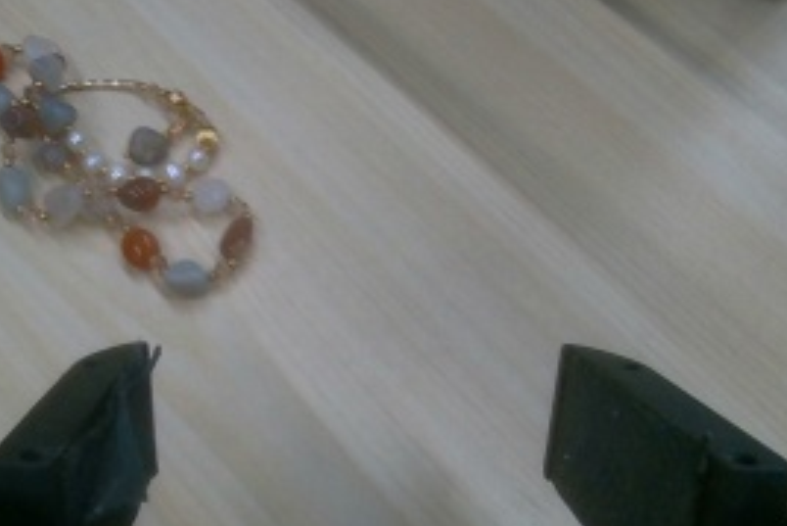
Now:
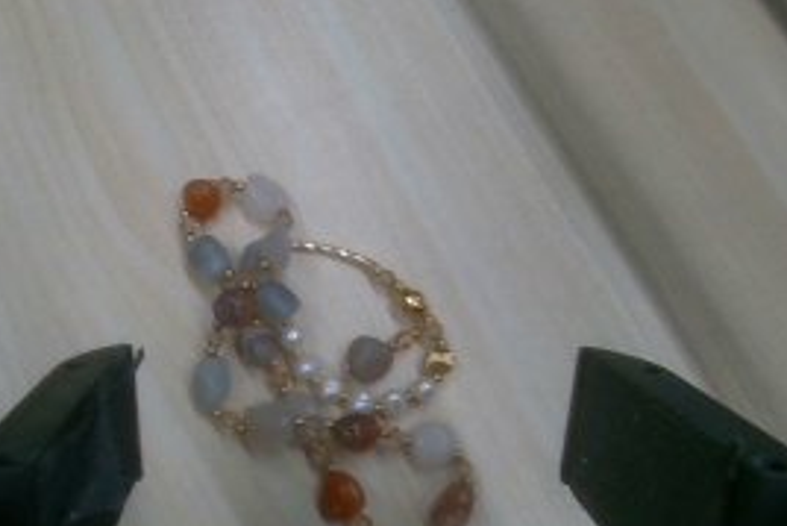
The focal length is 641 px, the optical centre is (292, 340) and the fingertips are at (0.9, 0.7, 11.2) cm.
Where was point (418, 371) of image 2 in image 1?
[191, 150]
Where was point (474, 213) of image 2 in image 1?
[219, 36]
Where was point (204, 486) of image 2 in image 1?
[20, 272]
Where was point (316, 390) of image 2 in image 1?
[105, 178]
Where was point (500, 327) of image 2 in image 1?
[256, 108]
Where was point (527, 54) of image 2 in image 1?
out of view
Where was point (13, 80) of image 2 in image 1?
out of view
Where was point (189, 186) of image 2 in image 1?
out of view
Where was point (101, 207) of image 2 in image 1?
out of view
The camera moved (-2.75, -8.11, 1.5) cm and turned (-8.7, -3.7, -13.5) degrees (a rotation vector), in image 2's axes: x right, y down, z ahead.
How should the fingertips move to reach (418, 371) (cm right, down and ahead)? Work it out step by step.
Same point in image 1: (191, 150)
Lens distortion: small
Without the rotation = (191, 150) rotated by (8.7, 3.7, 13.5) degrees = (289, 26)
Parallax in y = 26 - 371 = -345 px
Pixels from centre = 26 - 340 = -314 px
Depth = (focal length * move down - pixels from centre * move ahead) / parallax = (641 * (-8.11) - (-314) * 1.5) / (-345) = (-5198.51 - (-471)) / (-345) = -4727.51 / (-345) = 13.7 cm
Right of the camera = (x - centre x) * depth / focal length = (418 - 292) * 13.7 / 641 = 2.7 cm
Down from the camera = (y - centre y) * depth / focal length = (371 - 340) * 13.7 / 641 = 0.7 cm
From the fingertips = (right, down, depth) - fingertips = (2.7, 0.7, 13.7) - (0.9, 0.7, 11.2) = (1.8, 0.0, 2.5) cm
Would the fingertips close on that exact spot? no
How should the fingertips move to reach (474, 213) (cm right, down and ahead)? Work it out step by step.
Same point in image 1: (219, 36)
Lens distortion: small
Without the rotation = (219, 36) rotated by (8.7, 3.7, 13.5) degrees = (347, -97)
Parallax in y = -97 - 213 = -310 px
Pixels from centre = -97 - 340 = -437 px
Depth = (focal length * move down - pixels from centre * move ahead) / parallax = (641 * (-8.11) - (-437) * 1.5) / (-310) = (-5198.51 - (-655.5)) / (-310) = -4543.01 / (-310) = 14.7 cm
Right of the camera = (x - centre x) * depth / focal length = (474 - 292) * 14.7 / 641 = 4.2 cm
Down from the camera = (y - centre y) * depth / focal length = (213 - 340) * 14.7 / 641 = -2.9 cm
From the fingertips = (right, down, depth) - fingertips = (4.2, -2.9, 14.7) - (0.9, 0.7, 11.2) = (3.3, -3.6, 3.5) cm
Would the fingertips close on that exact spot? no
